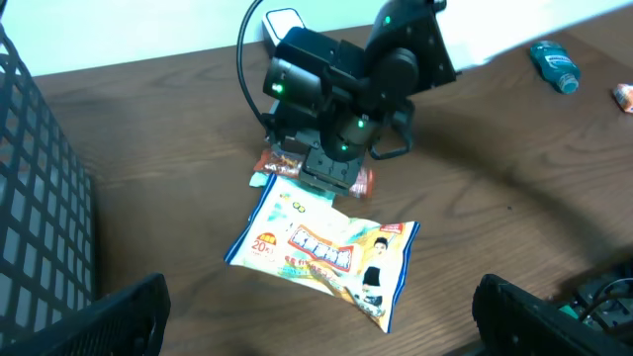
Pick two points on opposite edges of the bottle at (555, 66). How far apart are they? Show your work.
Real size: about 6.7 cm
Opposite edges: (542, 76), (568, 58)
Size in pixels = sqrt((568 - 542)^2 + (76 - 58)^2) = 32 px
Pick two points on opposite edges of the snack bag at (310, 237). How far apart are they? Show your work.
Real size: about 21.0 cm
Opposite edges: (252, 212), (404, 278)
Size in pixels = sqrt((404 - 252)^2 + (278 - 212)^2) = 166 px
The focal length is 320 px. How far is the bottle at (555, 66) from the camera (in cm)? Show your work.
Depth = focal length * real size / size in pixels = 320 * 6.7 / 32 = 67.0 cm
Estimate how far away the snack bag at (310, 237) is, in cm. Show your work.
Depth = focal length * real size / size in pixels = 320 * 21.0 / 166 = 40.5 cm
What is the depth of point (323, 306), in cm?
39.3
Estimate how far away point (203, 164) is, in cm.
51.8
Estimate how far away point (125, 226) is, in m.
0.441
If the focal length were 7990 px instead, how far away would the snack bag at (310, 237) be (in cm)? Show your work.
Depth = focal length * real size / size in pixels = 7990 * 21.0 / 166 = 1010.8 cm
